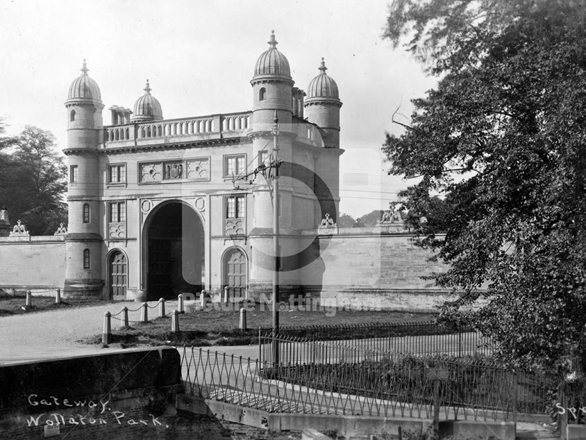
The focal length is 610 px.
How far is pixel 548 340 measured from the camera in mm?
9894

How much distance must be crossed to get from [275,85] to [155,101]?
50.3ft

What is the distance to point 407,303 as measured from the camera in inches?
1160

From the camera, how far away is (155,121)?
34.2 meters

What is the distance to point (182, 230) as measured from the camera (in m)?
37.0

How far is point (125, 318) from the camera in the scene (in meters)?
21.1

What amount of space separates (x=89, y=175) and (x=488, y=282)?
22.7 m

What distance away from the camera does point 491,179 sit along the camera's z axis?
11.5m

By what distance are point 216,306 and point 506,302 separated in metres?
20.3

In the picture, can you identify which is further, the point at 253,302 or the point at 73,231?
the point at 73,231

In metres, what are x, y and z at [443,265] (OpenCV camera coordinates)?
(7.02, 2.14, 28.72)

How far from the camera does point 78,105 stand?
34676 mm

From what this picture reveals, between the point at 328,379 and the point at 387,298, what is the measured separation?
16612mm

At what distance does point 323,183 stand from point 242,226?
6.05 metres

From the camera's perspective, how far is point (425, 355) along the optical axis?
15.8 m

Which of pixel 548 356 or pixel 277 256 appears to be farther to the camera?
pixel 277 256

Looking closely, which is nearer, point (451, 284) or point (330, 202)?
point (451, 284)

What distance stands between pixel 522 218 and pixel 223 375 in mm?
7552

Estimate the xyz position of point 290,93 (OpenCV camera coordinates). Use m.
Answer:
(-0.12, -6.28, 30.43)

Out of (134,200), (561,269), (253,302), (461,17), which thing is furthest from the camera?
(134,200)

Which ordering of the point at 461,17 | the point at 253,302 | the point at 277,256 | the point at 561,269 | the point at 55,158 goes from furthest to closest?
1. the point at 55,158
2. the point at 253,302
3. the point at 277,256
4. the point at 461,17
5. the point at 561,269

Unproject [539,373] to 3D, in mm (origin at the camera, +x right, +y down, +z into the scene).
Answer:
(4608, 2866, 11521)

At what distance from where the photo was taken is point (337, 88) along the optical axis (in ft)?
126
